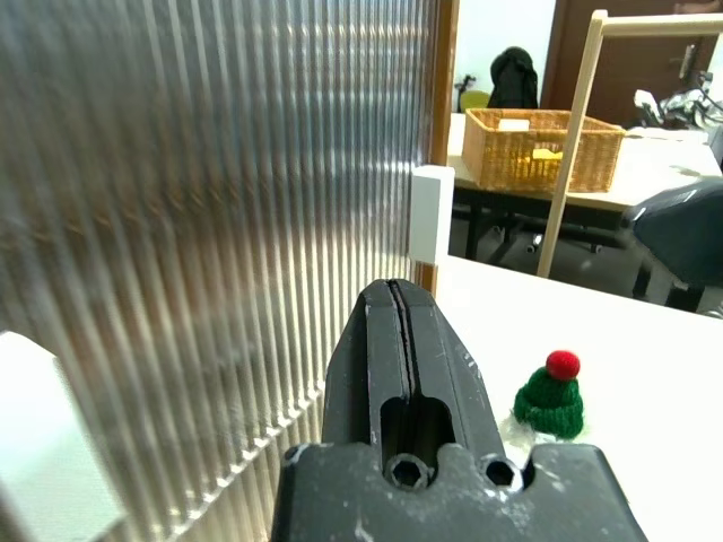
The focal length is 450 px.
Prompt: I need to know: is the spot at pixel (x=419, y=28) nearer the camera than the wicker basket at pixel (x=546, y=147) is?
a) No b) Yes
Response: b)

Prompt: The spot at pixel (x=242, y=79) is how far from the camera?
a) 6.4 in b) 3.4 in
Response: a)

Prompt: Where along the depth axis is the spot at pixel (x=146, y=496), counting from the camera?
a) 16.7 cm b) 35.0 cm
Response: a)

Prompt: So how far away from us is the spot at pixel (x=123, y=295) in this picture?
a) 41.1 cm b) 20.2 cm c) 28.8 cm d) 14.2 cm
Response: d)

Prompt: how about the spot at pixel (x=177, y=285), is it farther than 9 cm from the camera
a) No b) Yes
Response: b)

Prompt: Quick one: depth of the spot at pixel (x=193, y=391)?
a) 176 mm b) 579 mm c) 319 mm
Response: a)

